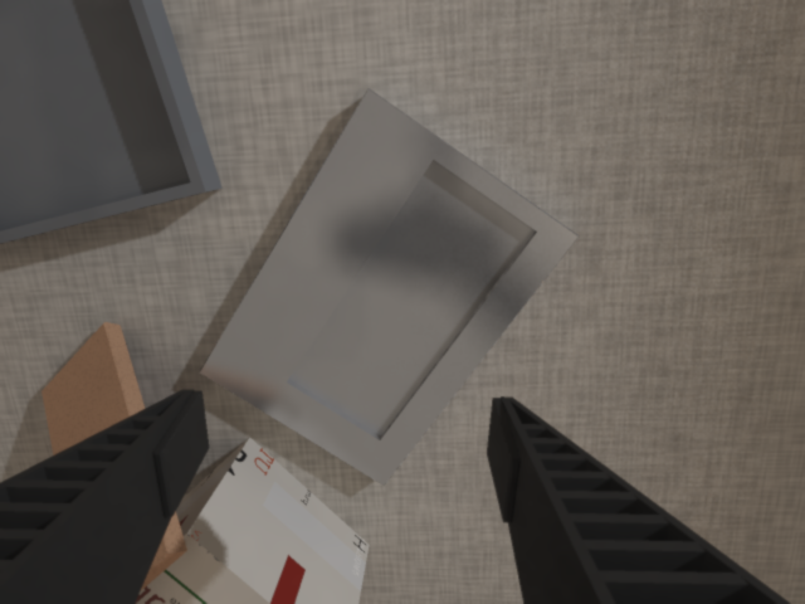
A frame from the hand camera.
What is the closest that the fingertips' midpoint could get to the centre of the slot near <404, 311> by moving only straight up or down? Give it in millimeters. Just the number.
8
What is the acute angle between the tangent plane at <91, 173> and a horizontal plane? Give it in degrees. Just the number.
0
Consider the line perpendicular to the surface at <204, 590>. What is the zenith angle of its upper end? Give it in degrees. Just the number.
0
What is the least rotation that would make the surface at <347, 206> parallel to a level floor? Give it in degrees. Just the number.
0
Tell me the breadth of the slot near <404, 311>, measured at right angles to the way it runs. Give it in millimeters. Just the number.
50
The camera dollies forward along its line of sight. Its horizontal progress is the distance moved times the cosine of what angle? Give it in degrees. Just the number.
73
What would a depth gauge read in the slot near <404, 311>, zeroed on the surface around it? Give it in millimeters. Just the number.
4
